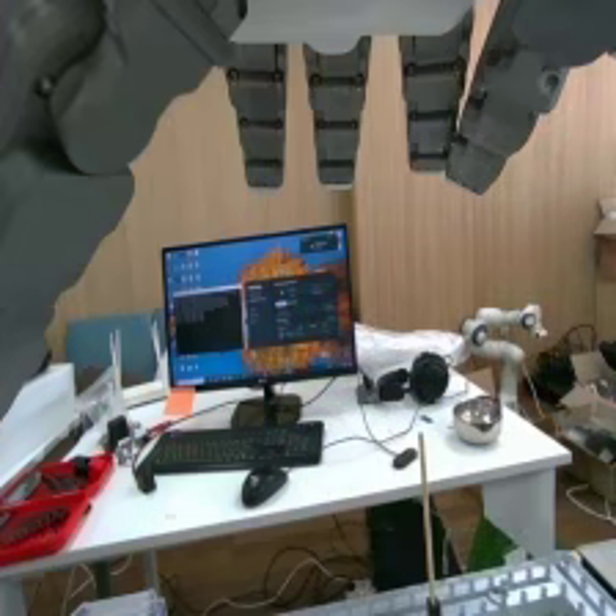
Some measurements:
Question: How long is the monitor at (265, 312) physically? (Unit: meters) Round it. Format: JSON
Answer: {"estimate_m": 0.53}

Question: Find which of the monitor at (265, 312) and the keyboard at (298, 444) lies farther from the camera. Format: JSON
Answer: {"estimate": "monitor"}

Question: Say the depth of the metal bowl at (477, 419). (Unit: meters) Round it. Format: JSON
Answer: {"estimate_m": 0.86}

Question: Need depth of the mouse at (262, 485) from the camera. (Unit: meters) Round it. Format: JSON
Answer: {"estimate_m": 0.76}

